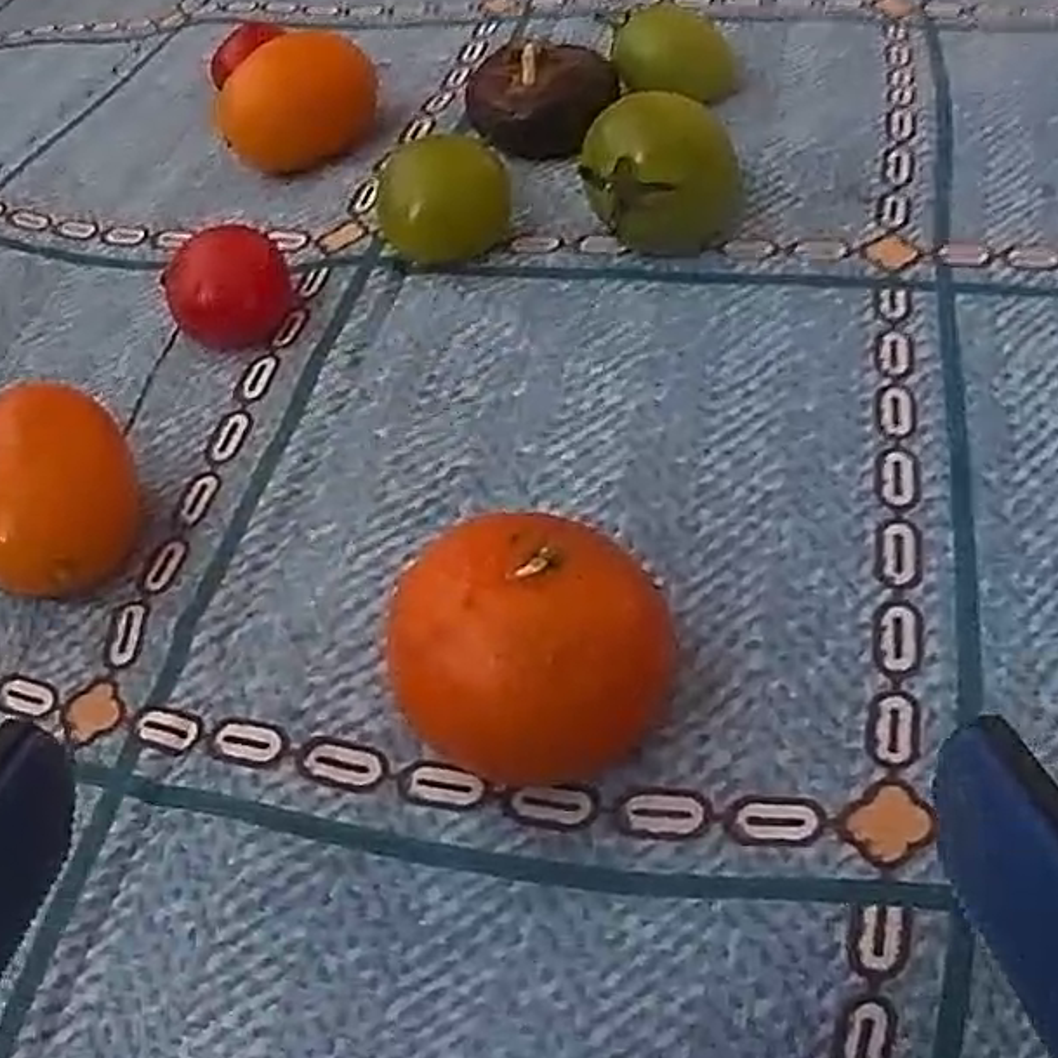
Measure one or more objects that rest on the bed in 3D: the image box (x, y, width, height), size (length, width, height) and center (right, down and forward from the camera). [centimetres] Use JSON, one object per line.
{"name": "orange tomato", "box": [384, 512, 292, 273], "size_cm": [3.4, 3.1, 2.9], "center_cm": [0.1, 2.0, 14.3]}

